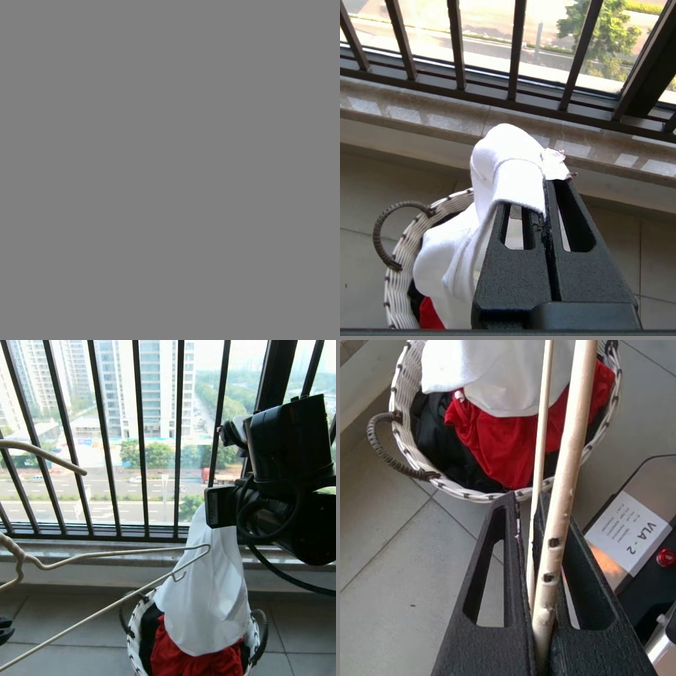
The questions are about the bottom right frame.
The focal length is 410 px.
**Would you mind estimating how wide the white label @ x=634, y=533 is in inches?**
4.0 inches.

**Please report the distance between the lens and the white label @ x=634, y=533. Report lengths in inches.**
26.7 inches.

